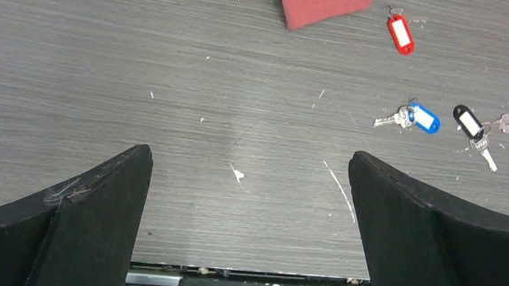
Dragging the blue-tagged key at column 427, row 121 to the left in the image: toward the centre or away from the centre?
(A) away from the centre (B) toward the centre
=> (B) toward the centre
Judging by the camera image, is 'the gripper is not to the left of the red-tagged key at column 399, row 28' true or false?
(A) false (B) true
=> (A) false
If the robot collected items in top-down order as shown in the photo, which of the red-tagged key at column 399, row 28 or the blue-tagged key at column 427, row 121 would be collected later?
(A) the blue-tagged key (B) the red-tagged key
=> (A) the blue-tagged key
